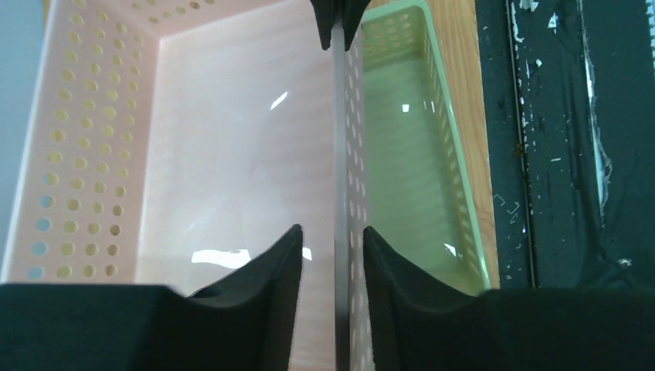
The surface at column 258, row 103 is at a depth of 263 millimetres.
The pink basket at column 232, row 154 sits 263 millimetres from the camera.
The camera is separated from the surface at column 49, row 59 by 220 millimetres.
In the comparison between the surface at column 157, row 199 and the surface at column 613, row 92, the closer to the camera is the surface at column 157, row 199.
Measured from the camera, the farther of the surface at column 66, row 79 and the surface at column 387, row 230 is the surface at column 387, row 230.
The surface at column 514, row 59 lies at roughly 365 millimetres from the camera.
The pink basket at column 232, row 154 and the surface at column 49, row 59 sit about 132 millimetres from each other.
